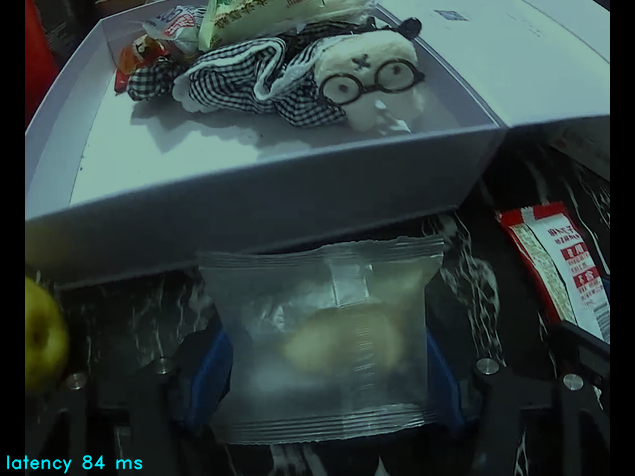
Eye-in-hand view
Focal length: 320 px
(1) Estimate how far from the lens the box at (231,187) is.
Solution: 9.8 centimetres
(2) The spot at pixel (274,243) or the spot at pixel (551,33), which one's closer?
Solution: The spot at pixel (274,243)
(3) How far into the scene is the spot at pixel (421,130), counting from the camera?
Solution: 16.4 centimetres
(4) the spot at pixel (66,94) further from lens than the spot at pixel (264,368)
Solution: Yes
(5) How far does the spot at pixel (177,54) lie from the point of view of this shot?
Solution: 15.2 centimetres
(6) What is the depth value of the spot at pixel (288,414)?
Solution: 10.3 centimetres
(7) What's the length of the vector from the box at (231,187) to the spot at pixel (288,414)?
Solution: 8.3 centimetres
